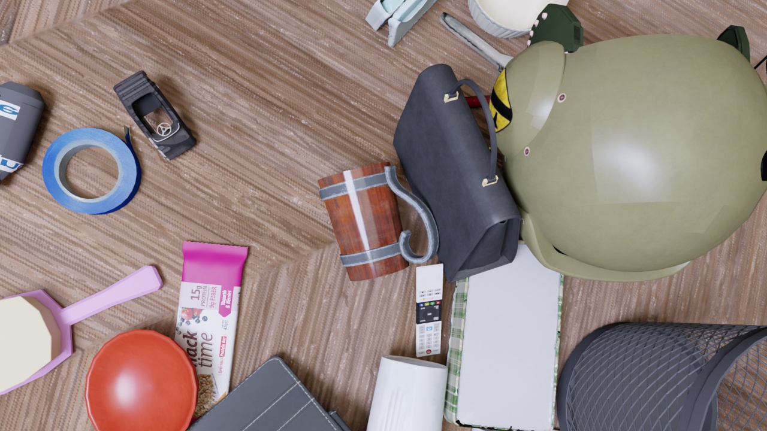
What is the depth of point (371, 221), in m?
0.531
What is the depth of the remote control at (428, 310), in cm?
58.8
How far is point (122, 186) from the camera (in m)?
0.574
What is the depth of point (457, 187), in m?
0.476
